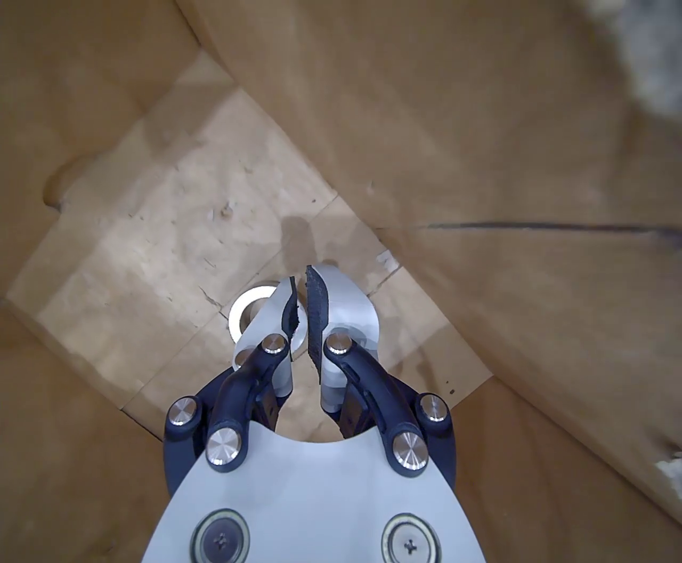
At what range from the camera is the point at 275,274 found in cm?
44.5

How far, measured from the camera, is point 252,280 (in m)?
0.445

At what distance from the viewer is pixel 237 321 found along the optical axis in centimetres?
40.5

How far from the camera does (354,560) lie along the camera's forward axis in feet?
0.180
